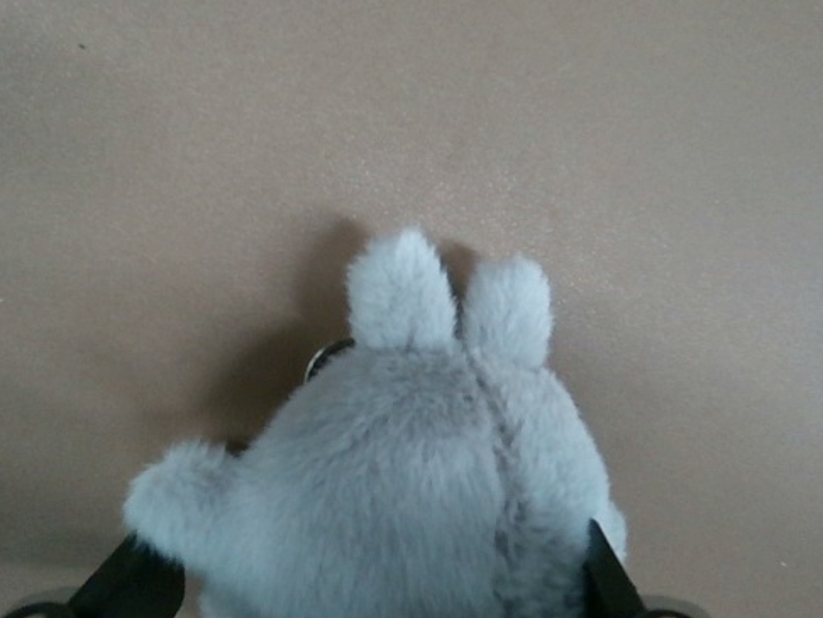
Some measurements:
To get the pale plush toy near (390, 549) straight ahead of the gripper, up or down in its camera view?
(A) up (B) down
A
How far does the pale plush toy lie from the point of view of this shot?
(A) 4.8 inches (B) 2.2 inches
A
